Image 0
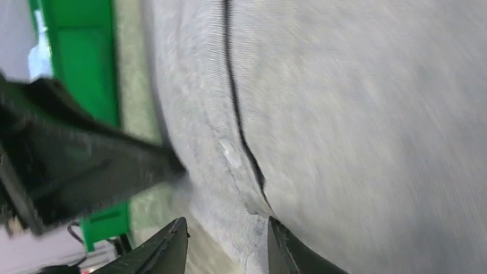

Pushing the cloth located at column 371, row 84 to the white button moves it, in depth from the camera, farther
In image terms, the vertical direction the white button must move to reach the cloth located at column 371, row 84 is up.
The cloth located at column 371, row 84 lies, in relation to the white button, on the right side of it in the image.
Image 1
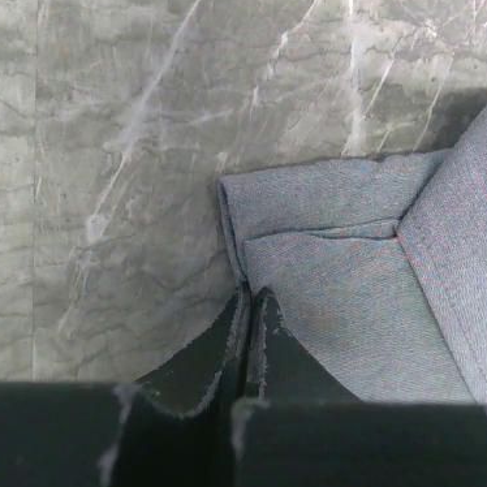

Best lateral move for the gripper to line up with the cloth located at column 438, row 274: right.
